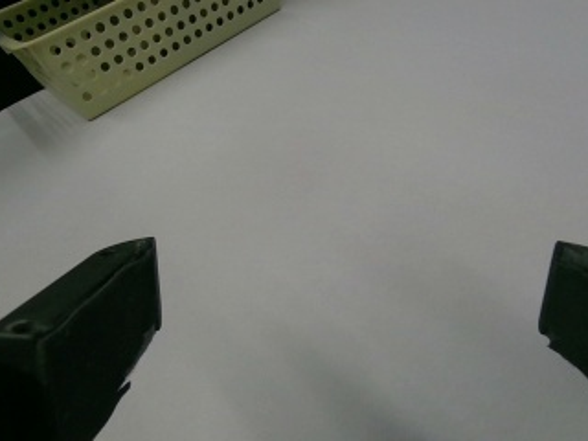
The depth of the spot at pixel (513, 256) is 0.183 m.
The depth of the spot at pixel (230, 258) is 0.231 m.
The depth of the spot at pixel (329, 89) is 0.327 m.
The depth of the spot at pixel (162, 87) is 0.415 m.
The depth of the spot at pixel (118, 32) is 0.379 m.
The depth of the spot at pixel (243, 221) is 0.250 m.
